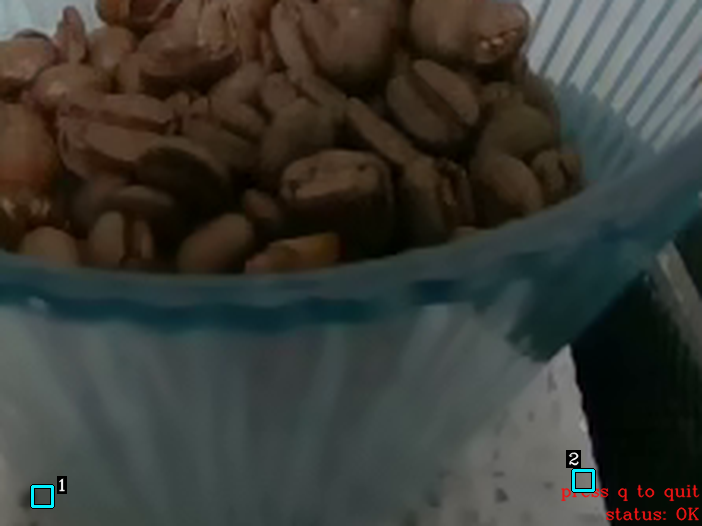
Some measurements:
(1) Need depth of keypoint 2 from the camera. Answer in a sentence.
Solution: The depth of keypoint 2 is 17.2 cm.
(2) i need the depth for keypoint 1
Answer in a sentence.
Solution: The depth of keypoint 1 is 16.2 cm.
